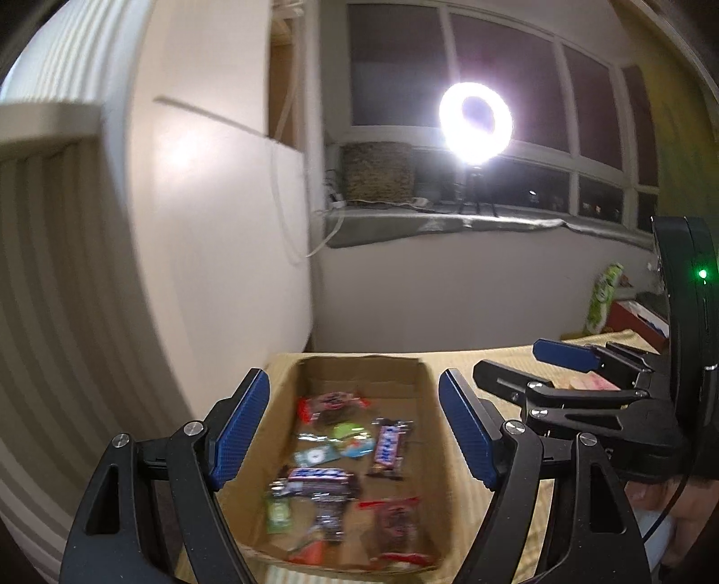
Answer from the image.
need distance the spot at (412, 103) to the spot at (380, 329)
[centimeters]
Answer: 124.4 cm
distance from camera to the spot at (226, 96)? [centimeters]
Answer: 26.8 cm
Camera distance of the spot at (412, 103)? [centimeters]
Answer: 122.7 cm
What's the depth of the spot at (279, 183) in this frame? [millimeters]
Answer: 523 mm
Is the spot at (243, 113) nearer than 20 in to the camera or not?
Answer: yes
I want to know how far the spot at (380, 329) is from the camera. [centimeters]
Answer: 89.7 cm
